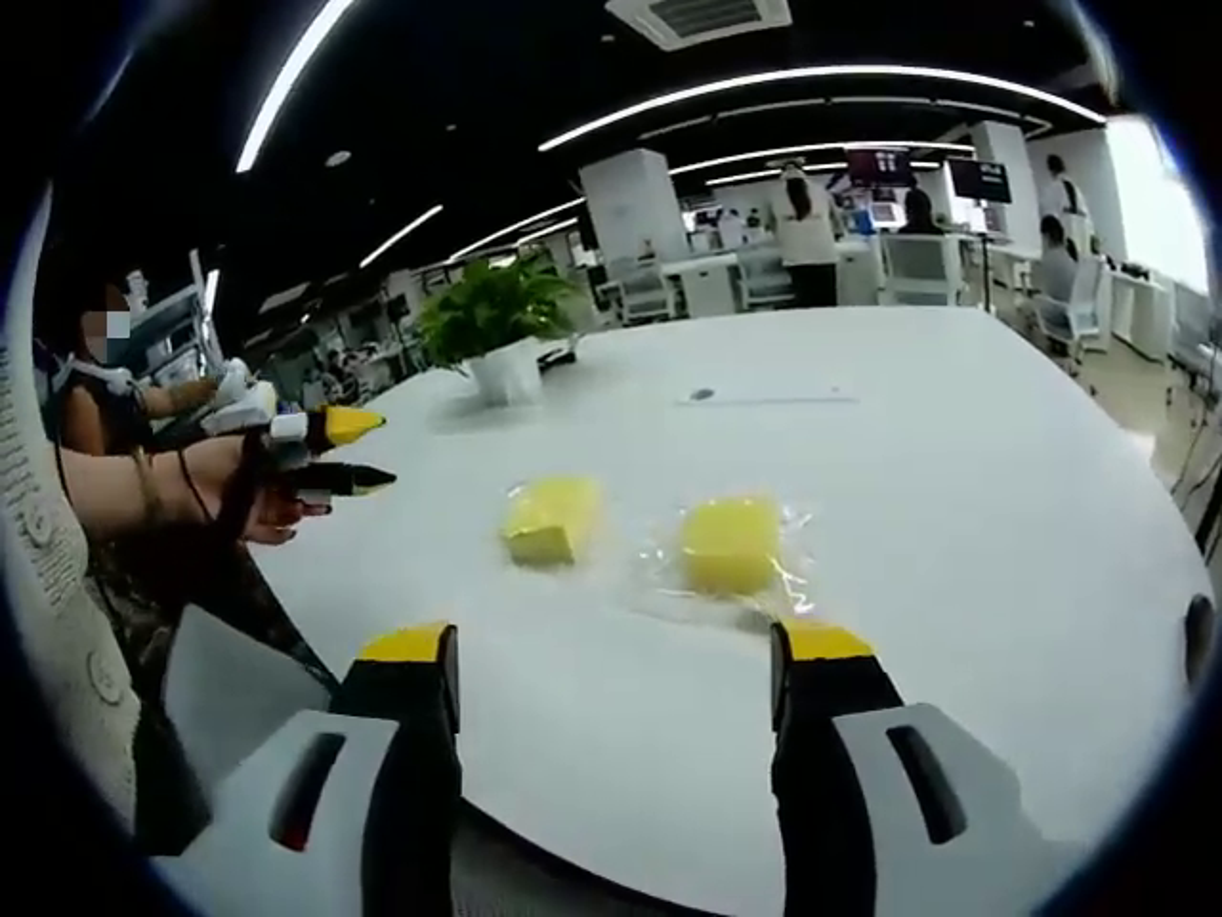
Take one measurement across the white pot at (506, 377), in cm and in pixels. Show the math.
Physical size ≈ 13.9 cm
Edge pixels: (479, 388), (537, 367)
Apparent size = √((537 - 479)² + (388 - 367)²) = 62 px
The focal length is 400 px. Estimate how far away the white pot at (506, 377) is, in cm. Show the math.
Distance = focal length × physical size / apparent size = 400 × 13.9 / 62 = 89.7 cm
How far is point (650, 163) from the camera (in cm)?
456.5
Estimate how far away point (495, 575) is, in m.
0.38
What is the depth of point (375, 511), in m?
0.59
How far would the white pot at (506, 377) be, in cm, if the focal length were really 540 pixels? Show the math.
Distance = focal length × physical size / apparent size = 540 × 13.9 / 62 = 121.1 cm
